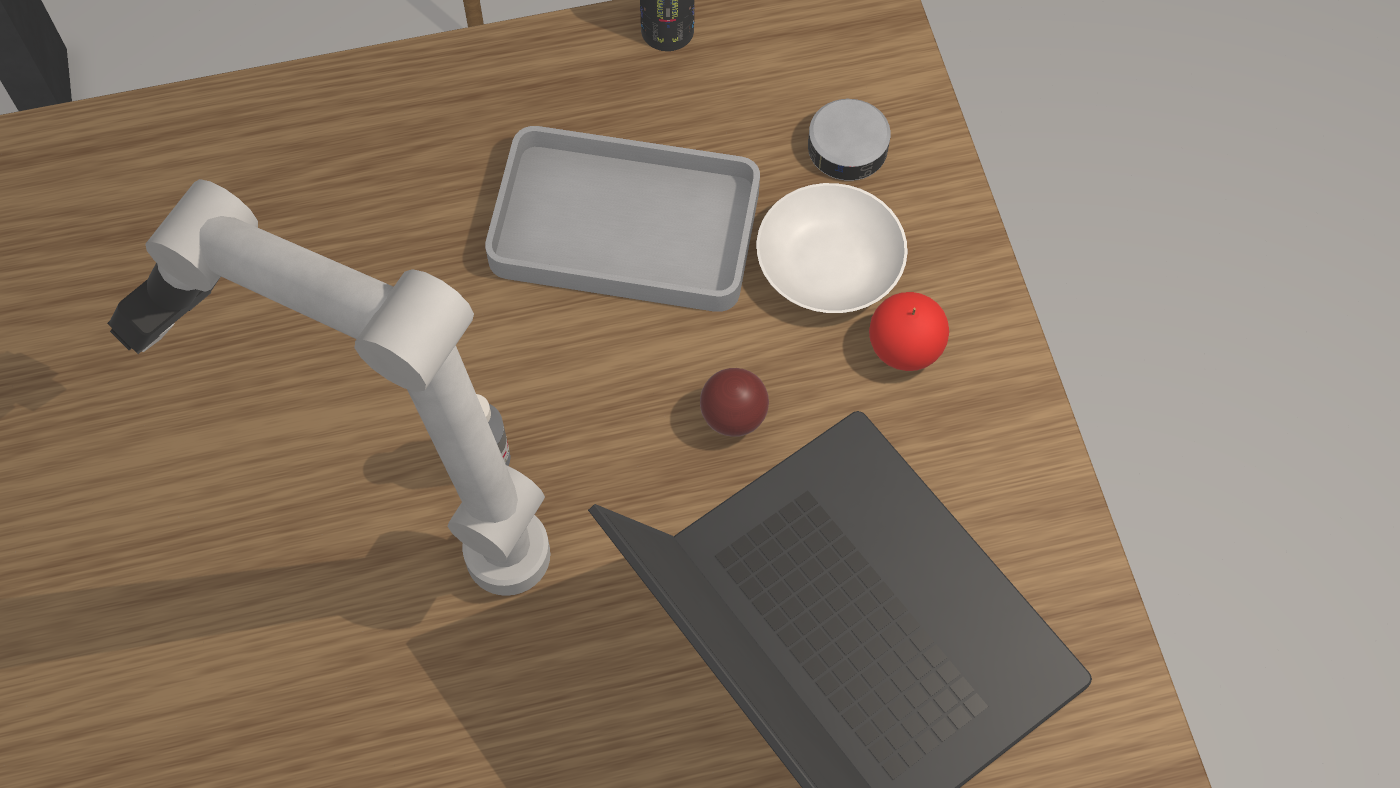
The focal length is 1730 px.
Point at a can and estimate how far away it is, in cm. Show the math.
Location: (848, 139)
Edges: (808, 140), (889, 140)
Size in the image = 889 - 808 = 81 px
Real size ≈ 8.4 cm
Distance = focal length · real size / size in the image = 1730 · 8.4 / 81 = 179.4 cm
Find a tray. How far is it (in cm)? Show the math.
Location: (624, 218)
Edges: (497, 198), (750, 237)
Size in the image = √((750 - 497)² + (237 - 198)²) = 256 px
Real size ≈ 26.6 cm
Distance = focal length · real size / size in the image = 1730 · 26.6 / 256 = 179.8 cm
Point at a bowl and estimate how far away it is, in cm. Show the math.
Location: (832, 248)
Edges: (757, 248), (906, 248)
Size in the image = 906 - 757 = 149 px
Real size ≈ 15.1 cm
Distance = focal length · real size / size in the image = 1730 · 15.1 / 149 = 175.3 cm
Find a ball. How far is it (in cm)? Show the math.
Location: (734, 402)
Edges: (700, 402), (768, 402)
Size in the image = 768 - 700 = 68 px
Real size ≈ 6.5 cm
Distance = focal length · real size / size in the image = 1730 · 6.5 / 68 = 165.4 cm
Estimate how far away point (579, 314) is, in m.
1.748
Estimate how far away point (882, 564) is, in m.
1.620
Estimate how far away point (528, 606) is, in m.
1.613
